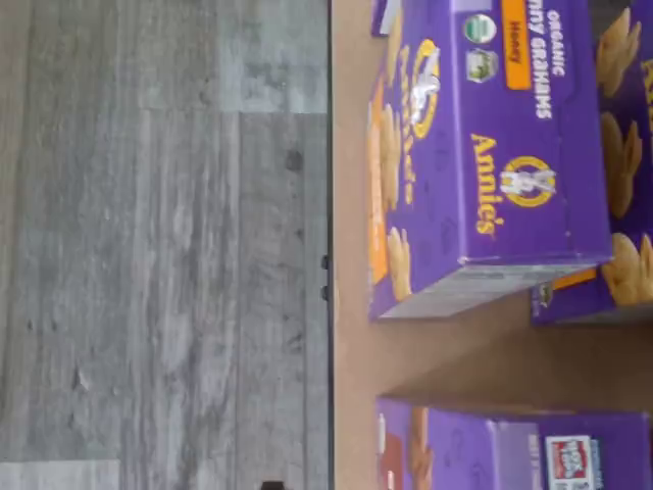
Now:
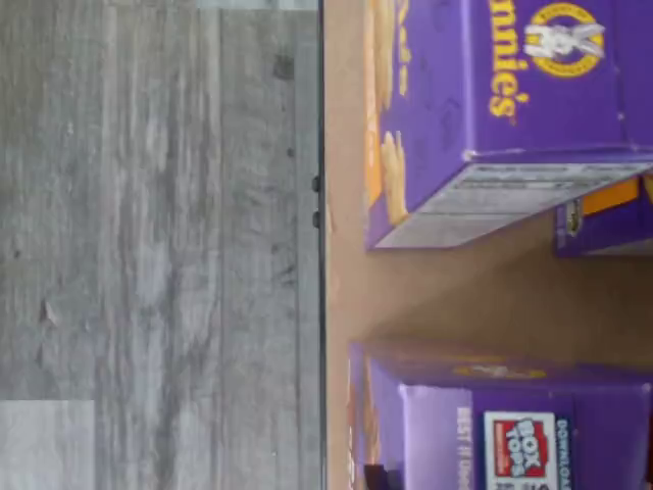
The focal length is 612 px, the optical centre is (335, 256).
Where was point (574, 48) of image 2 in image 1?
[535, 187]
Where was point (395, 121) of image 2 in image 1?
[401, 222]
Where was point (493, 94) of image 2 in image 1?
[479, 219]
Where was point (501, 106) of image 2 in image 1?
[484, 227]
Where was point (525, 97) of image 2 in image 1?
[501, 221]
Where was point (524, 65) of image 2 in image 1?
[500, 199]
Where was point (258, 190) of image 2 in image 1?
[271, 267]
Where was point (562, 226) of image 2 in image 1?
[536, 298]
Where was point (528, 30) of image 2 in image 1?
[502, 175]
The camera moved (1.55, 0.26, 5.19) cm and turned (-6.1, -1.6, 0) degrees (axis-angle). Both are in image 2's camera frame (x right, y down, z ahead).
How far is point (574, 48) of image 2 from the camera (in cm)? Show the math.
In image 1: (535, 187)
Lens distortion: small
Corrected for the turn = (535, 187) rotated by (6.1, 1.6, 0) degrees = (558, 119)
Shift in y = 119 - 48 = 71 px
Pixels from centre = 119 - 256 = -137 px
Depth = (focal length × move down - pixels from centre × move ahead) / shift = (612 × 0.26 - (-137) × 5.19) / 71 = (159.12 - (-711.03)) / 71 = 870.15 / 71 = 12.3 cm
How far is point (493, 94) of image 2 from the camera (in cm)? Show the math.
In image 1: (479, 219)
Lens distortion: small
Corrected for the turn = (479, 219) rotated by (6.1, 1.6, 0) degrees = (499, 152)
Shift in y = 152 - 94 = 58 px
Pixels from centre = 152 - 256 = -104 px
Depth = (focal length × move down - pixels from centre × move ahead) / shift = (612 × 0.26 - (-104) × 5.19) / 58 = (159.12 - (-539.76)) / 58 = 698.88 / 58 = 12.0 cm
